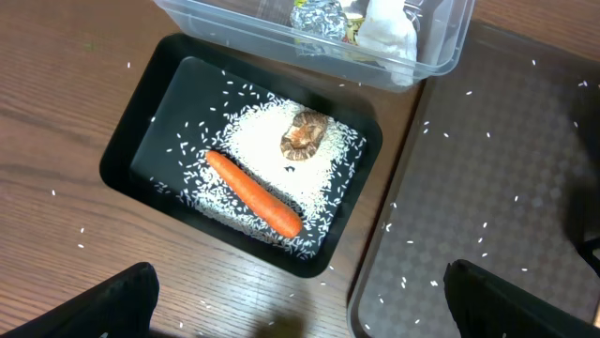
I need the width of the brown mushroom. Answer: Approx. 0.038 meters
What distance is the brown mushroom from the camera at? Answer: Approx. 0.351 meters
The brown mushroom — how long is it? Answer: Approx. 0.061 meters
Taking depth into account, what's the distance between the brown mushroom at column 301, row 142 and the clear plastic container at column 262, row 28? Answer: Approx. 0.126 meters
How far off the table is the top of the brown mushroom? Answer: Approx. 0.019 meters
